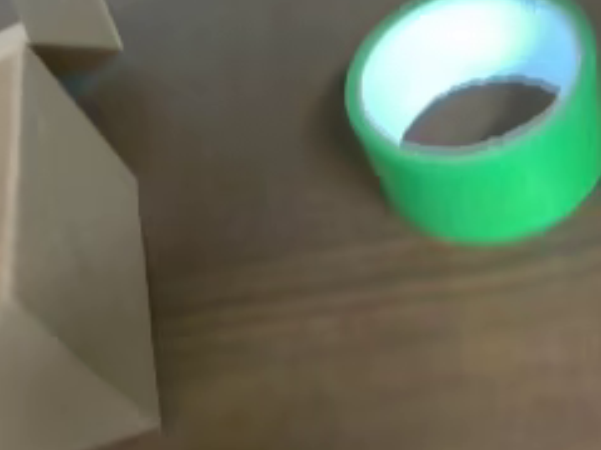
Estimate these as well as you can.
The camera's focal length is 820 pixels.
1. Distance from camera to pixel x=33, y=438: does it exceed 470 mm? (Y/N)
N
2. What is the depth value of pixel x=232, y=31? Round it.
Approx. 44 cm
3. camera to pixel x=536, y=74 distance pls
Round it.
Approx. 35 cm
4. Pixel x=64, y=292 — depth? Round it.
Approx. 28 cm
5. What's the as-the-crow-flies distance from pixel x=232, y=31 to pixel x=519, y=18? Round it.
Approx. 17 cm
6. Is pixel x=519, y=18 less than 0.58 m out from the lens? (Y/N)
Y
